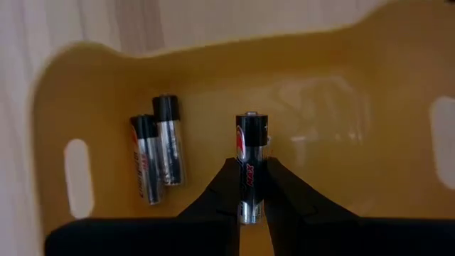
What depth would a depth sensor at the camera report for the silvery battery @ column 165, row 102? Answer: 12.6 centimetres
Tell me the distance from the viewpoint to the yellow tray. Answer: 12.5 centimetres
Along its longest axis, how long is the silvery battery @ column 165, row 102? Answer: 4.9 centimetres
